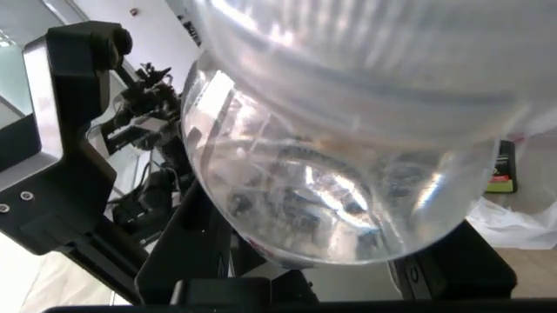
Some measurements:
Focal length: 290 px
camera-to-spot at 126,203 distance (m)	0.568
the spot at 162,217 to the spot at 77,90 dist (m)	0.448
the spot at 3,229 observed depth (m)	0.201
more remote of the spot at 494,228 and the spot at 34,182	spot at 494,228
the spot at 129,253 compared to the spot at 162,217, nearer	spot at 129,253
